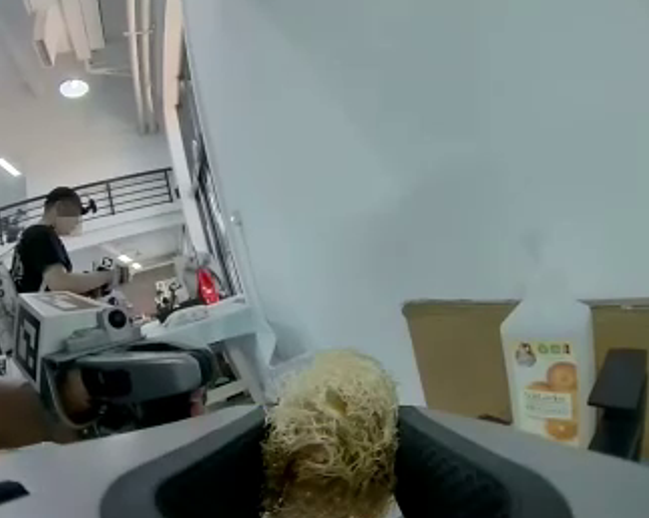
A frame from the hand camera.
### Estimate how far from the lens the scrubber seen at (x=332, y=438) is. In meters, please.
Approx. 0.076 meters

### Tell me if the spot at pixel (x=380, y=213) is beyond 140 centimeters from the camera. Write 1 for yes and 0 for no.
0

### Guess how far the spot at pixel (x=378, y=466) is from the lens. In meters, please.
Approx. 0.078 meters

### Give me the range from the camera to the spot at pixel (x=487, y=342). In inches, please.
Approx. 18.3 inches

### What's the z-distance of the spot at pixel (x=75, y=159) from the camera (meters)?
Approx. 5.753 meters

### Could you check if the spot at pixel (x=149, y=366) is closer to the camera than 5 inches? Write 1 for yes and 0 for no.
0

